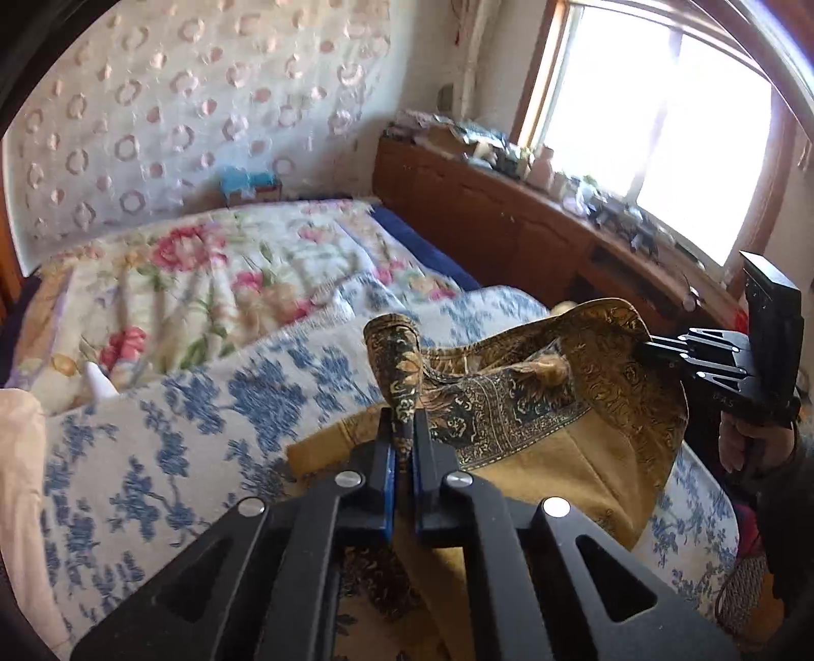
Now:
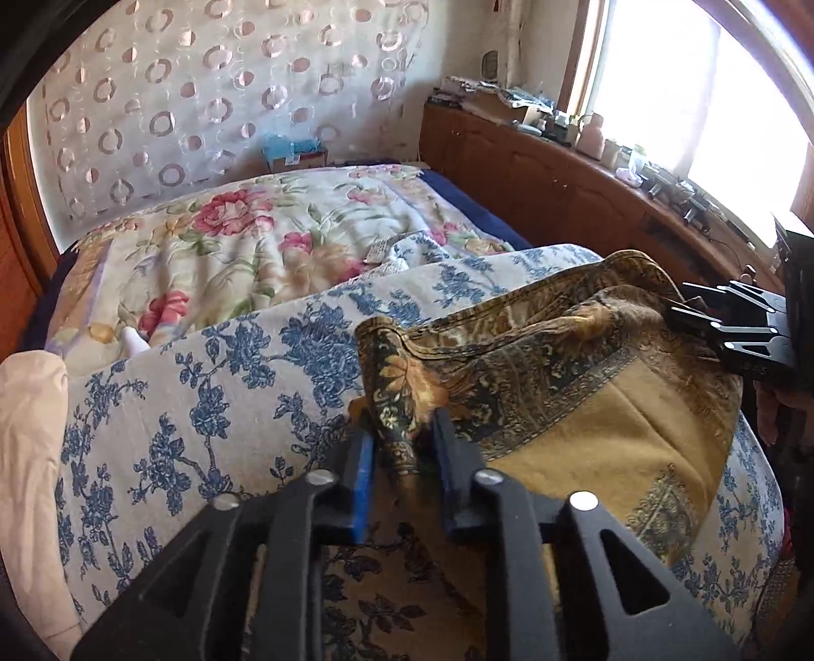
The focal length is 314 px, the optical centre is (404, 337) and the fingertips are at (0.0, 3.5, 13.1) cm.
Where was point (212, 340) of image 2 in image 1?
[171, 390]
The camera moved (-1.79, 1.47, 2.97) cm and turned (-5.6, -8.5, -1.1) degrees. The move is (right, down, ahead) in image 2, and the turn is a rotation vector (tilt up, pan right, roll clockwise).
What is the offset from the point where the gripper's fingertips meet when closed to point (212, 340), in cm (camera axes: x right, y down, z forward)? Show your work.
Same point in image 1: (171, 390)
Lens distortion: too large to triangulate
Depth by eye ≈ 17.2 cm
Right of the camera ≈ -12.1 cm
Down from the camera ≈ 0.2 cm
Offset = (right, down, depth) - fingertips = (-12.1, 0.2, 17.2) - (0.0, 3.5, 13.1) = (-12.1, -3.3, 4.1) cm
Between the fingers? no
